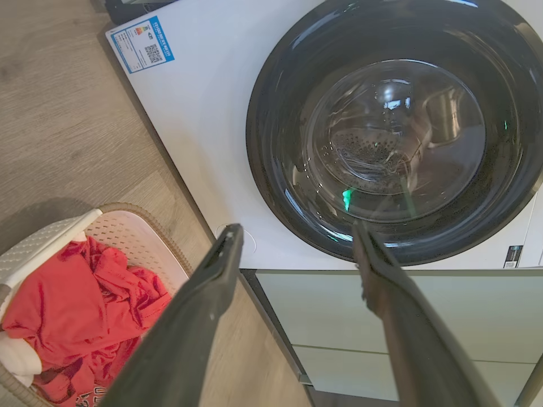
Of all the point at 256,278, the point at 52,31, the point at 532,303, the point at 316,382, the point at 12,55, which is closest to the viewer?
the point at 12,55

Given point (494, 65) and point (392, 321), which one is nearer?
point (392, 321)

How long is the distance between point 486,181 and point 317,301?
1.847 ft

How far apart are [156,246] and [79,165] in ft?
0.63

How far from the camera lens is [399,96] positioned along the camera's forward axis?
0.41 metres

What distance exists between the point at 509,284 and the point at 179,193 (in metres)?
0.78

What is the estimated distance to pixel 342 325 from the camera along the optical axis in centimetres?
85.7

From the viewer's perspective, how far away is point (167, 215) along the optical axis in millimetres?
659

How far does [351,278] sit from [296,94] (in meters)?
0.49

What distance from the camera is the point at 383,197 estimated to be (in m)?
0.52

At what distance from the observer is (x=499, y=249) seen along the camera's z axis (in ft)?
1.61

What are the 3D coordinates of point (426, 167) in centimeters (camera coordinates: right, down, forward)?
(27.4, -6.5, 46.1)

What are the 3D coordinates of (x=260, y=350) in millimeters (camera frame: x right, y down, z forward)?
(-37, 519, 1001)

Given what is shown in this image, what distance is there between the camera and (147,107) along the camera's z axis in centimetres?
57.6

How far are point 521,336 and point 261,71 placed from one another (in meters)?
0.89

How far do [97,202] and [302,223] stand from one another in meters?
0.37

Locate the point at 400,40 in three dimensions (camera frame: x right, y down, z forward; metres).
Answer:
(0.174, -0.223, 0.350)

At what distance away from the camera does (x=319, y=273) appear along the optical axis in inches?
28.68

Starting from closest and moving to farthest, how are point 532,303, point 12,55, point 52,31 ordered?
point 12,55 → point 52,31 → point 532,303

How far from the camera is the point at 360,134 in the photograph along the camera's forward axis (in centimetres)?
47.4

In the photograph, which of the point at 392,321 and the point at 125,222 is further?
the point at 125,222

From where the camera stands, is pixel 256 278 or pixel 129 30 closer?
pixel 129 30

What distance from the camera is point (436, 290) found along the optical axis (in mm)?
635
